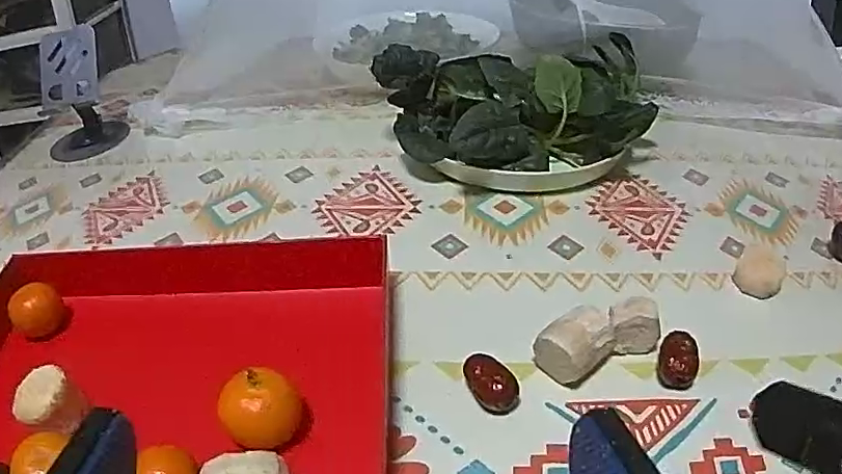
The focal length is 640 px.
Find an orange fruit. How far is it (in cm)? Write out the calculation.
Position in the image: (257, 406)
Opposite edges: (230, 378), (290, 438)
Size in the image = sqrt((290 - 230)^2 + (438 - 378)^2) = 85 px
True size ≈ 3.6 cm
Distance from the camera = focal length * true size / size in the image = 640 * 3.6 / 85 = 27.1 cm
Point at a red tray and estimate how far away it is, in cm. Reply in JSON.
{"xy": [160, 326], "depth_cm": 34.4}
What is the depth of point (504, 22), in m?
0.582
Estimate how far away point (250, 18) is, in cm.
57.5
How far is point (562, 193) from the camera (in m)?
0.420
